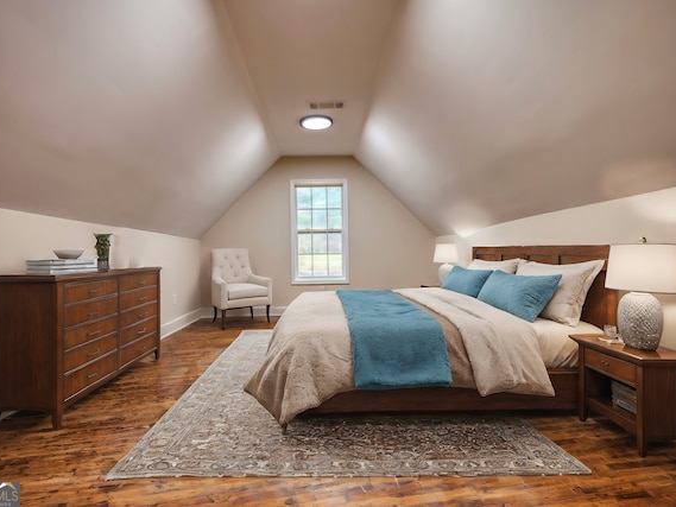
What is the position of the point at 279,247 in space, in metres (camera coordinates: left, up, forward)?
(0.94, 0.10, 5.71)

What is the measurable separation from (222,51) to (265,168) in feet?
9.43

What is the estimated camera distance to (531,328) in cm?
223

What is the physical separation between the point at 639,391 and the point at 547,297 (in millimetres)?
787

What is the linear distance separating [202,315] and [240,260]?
108 centimetres

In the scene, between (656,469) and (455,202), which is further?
(455,202)

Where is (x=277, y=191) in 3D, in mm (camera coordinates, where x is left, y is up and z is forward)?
(974, 984, 5700)

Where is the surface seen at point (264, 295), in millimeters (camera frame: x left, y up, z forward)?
(1028, -575, 4952)

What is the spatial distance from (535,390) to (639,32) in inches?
69.0

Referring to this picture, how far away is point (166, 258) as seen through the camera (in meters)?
4.44

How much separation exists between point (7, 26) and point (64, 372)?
1.78 m

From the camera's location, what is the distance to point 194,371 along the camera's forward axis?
3.03 m

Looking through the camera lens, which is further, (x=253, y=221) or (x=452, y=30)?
(x=253, y=221)

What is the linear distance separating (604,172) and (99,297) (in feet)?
11.2

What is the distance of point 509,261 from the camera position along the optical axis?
3.29 m

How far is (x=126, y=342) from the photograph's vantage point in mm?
2803

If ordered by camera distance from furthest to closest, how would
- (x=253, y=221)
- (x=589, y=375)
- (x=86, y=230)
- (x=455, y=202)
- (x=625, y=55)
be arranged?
(x=253, y=221) → (x=455, y=202) → (x=86, y=230) → (x=589, y=375) → (x=625, y=55)

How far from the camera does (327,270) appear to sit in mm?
5896

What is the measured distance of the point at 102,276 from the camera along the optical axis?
2.46m

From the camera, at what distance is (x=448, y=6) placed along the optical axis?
81.4 inches

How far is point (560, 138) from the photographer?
2324 mm

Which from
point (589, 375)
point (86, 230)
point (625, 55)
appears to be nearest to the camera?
point (625, 55)

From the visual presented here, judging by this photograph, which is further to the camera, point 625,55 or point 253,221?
point 253,221
